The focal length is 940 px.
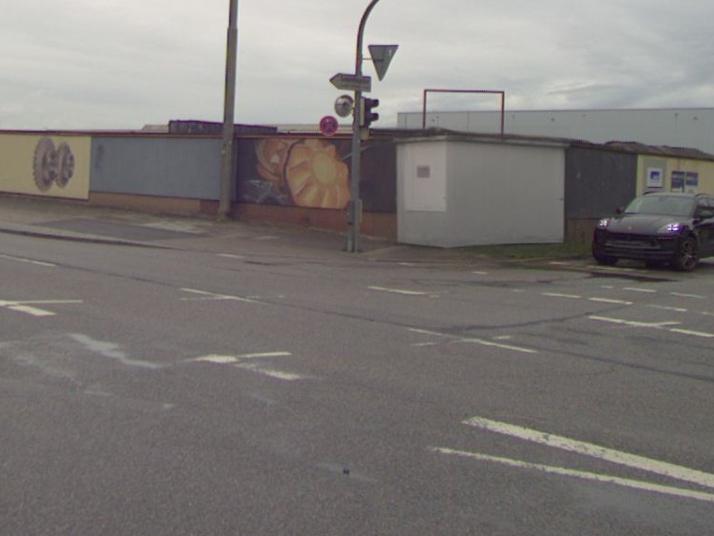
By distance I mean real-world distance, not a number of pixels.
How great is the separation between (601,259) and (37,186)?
59.2ft

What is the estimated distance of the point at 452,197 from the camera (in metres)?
21.9

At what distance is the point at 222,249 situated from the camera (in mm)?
18860

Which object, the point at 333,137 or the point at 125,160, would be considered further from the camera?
the point at 125,160

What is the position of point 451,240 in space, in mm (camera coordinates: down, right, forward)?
(-631, 2052, 22021)

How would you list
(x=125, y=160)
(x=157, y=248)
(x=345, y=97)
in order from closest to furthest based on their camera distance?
(x=157, y=248) < (x=345, y=97) < (x=125, y=160)

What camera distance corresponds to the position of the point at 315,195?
2383 cm

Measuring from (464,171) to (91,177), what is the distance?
12788 millimetres

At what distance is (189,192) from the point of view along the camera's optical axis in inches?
1037

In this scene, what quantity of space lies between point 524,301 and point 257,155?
1294cm

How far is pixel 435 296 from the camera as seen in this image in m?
13.1

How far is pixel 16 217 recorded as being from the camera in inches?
921

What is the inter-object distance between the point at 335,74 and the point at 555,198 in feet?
22.8

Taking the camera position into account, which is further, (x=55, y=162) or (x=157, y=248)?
(x=55, y=162)

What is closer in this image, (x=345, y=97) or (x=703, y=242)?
(x=345, y=97)

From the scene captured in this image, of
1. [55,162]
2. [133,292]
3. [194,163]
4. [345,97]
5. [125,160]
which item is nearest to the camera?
[133,292]

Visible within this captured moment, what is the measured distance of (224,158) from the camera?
83.5 feet

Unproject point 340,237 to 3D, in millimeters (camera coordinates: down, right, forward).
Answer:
(-698, -429, 22383)

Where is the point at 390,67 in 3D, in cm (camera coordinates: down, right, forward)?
(-403, 71, 1982)

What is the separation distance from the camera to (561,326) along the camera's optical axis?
10.7 meters

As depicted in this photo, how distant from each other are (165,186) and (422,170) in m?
8.42

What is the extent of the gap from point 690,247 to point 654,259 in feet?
5.86

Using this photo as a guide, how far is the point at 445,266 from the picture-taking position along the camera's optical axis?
18378 mm
